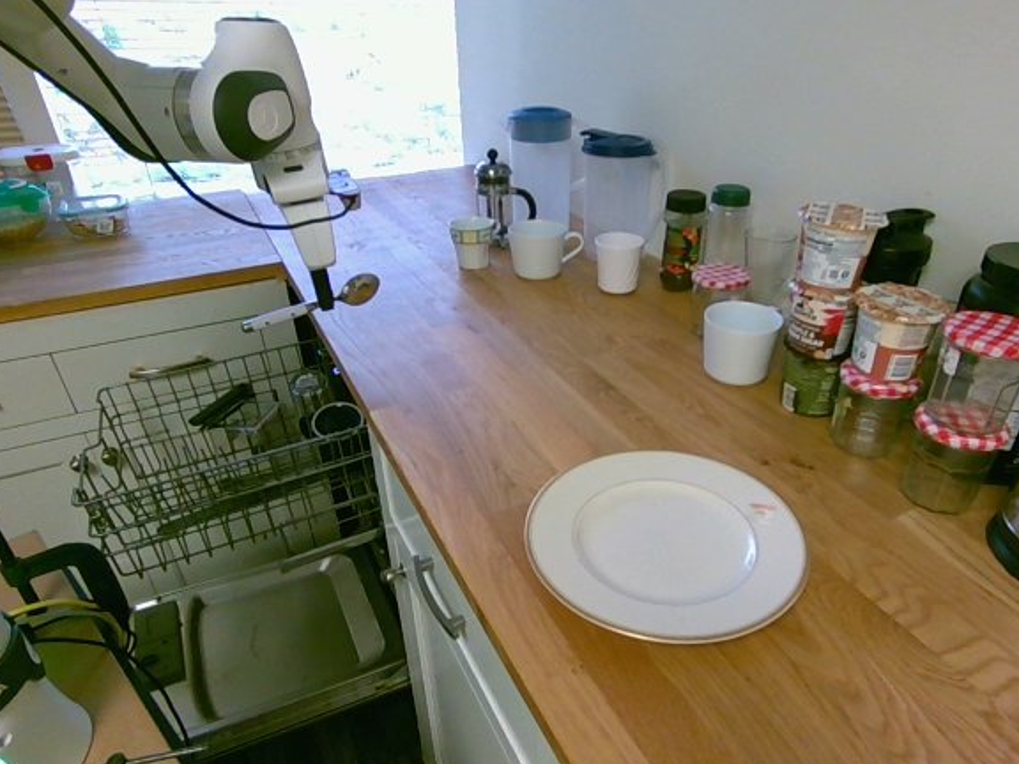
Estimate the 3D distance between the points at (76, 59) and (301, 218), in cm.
23.5
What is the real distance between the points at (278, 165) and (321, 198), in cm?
5.9
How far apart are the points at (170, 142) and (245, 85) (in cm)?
10.0
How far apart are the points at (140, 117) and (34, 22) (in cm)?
18.3
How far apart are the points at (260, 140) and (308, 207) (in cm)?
9.4
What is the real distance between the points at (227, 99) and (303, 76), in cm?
12.9
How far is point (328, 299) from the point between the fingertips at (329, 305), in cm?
1.5
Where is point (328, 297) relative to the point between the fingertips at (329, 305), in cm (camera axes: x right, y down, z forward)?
0.3, -0.7, -1.6
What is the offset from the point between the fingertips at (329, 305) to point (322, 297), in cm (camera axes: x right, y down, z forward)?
-0.3, -0.6, -1.9
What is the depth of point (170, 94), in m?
0.669
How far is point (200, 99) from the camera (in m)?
0.660
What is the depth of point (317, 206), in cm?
78.0
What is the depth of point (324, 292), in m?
0.916
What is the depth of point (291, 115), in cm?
73.2
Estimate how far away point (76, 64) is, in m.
0.624
